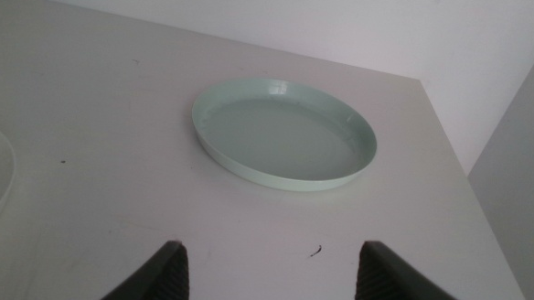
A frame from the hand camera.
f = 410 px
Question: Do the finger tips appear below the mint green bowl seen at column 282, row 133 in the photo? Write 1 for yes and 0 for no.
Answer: 1

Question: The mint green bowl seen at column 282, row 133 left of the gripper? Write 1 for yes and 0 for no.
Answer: 0

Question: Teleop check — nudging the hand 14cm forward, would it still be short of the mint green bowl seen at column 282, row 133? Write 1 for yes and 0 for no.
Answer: 1

